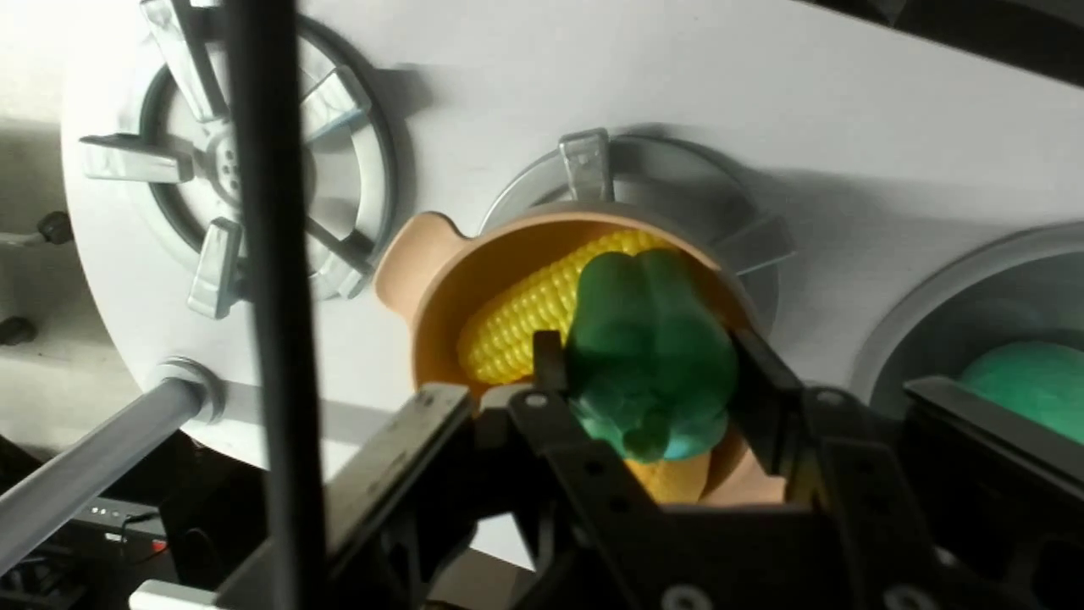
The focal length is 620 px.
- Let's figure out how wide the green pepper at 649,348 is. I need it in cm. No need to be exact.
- Approx. 4 centimeters
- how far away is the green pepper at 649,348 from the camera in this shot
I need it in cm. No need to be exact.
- Approx. 15 centimeters
